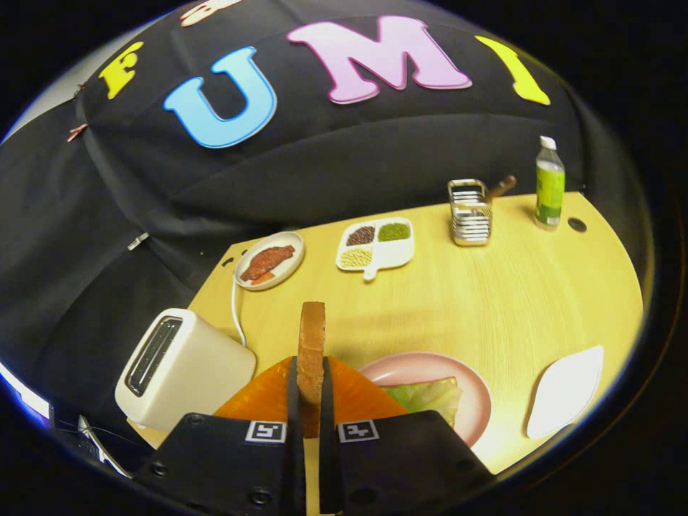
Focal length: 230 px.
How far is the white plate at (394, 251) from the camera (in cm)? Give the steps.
Actual span ≈ 15.1 cm
Opposite edges: (336, 255), (413, 244)
Span in pixels = √((413 - 336)² + (255 - 244)²) = 78 px
Depth = focal length · actual span / span in pixels = 230 · 15.1 / 78 = 44.5 cm
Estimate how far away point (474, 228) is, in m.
0.34
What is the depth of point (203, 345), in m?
0.26
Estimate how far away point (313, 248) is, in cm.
56.2
